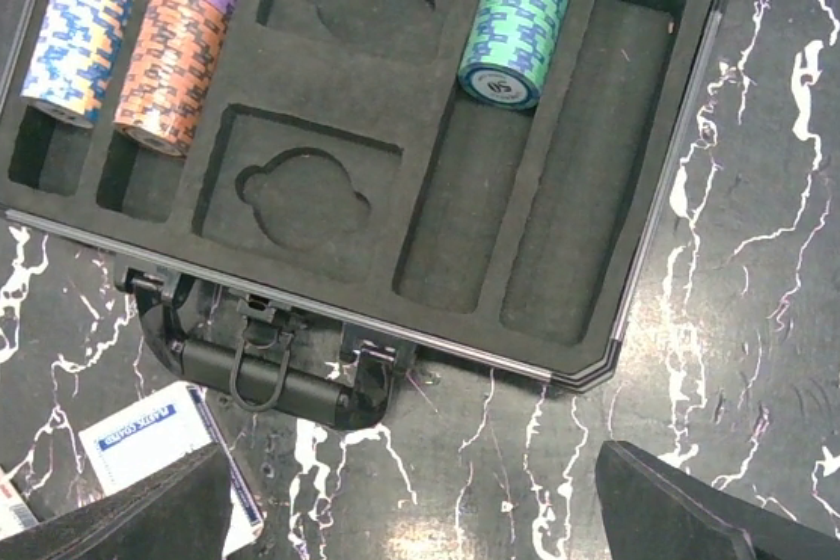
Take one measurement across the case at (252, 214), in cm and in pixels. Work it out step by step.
True span ≈ 31.9 cm
Edge pixels: (0, 214), (655, 214)
Span in pixels = 655 − 0 = 655 px
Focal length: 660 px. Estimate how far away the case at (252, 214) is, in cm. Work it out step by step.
Depth = focal length × true span ÷ span in pixels = 660 × 31.9 ÷ 655 = 32.1 cm
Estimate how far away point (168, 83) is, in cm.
30.2
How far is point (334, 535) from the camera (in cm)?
35.7
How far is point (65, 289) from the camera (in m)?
0.378
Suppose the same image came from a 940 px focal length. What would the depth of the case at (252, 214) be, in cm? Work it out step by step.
Depth = focal length × true span ÷ span in pixels = 940 × 31.9 ÷ 655 = 45.8 cm
